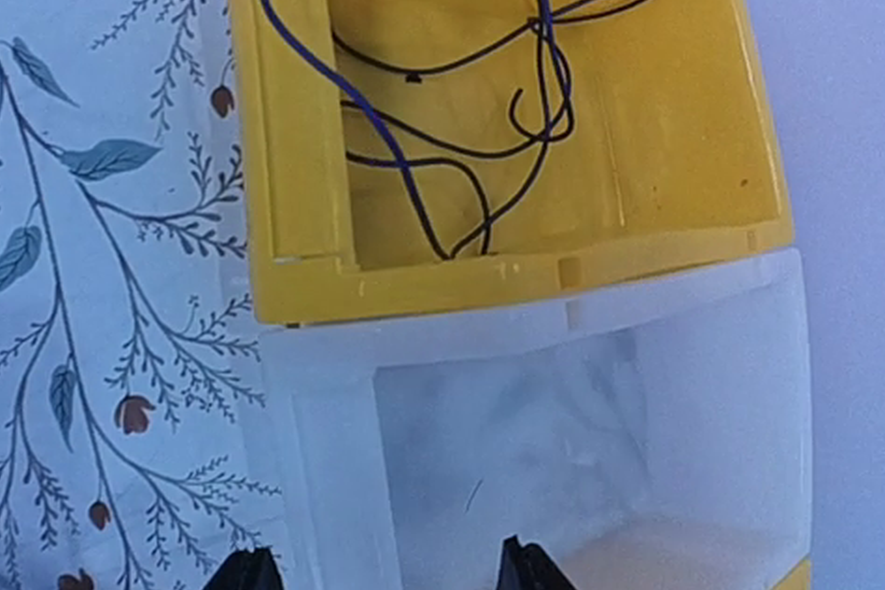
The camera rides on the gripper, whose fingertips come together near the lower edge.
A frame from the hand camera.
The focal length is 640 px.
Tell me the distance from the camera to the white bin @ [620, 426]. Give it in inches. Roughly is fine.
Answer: 10 inches.
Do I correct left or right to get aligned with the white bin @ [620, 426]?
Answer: Right.
